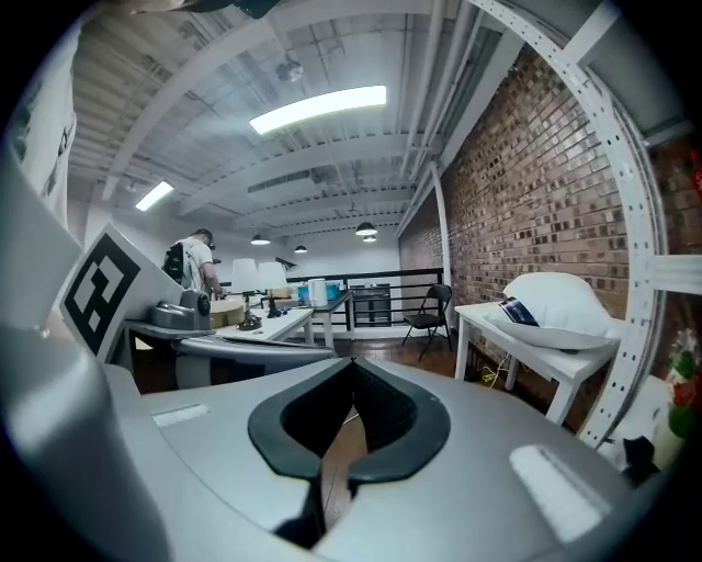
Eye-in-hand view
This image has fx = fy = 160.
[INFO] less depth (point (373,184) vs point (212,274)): point (212,274)
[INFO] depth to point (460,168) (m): 1.56
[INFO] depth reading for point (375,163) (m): 2.72
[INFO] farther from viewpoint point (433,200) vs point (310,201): point (310,201)
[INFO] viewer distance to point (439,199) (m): 2.01
